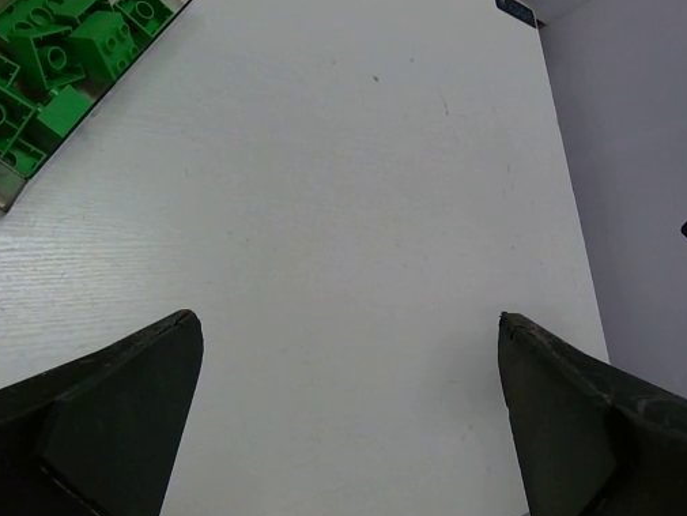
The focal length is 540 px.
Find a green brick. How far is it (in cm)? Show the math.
Pixel: (52, 67)
Edge pixels: (20, 64), (69, 48)
Size in the image = √((69 − 20)² + (64 − 48)²) = 52 px
True size ≈ 3.2 cm
Depth = focal length × true size ÷ size in the image = 540 × 3.2 ÷ 52 = 33.2 cm
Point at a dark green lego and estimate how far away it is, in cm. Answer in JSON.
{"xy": [148, 14], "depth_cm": 38.8}
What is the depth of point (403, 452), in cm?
48.4
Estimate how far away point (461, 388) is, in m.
0.55
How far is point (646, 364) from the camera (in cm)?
78.6
